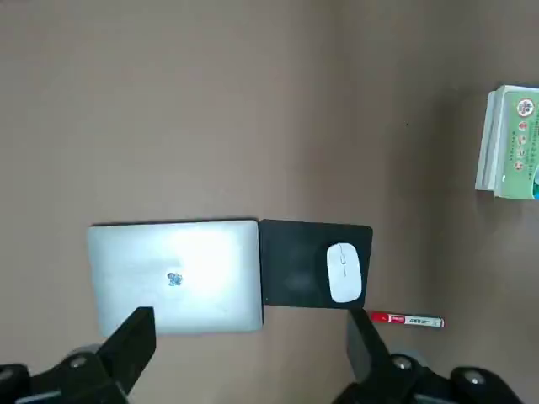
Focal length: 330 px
Is the book neither right of the centre nor in the exact middle of the photo? no
If the arm picks up the silver-grey laptop and sets it down on the book, is its sideways motion in the image leftward? no
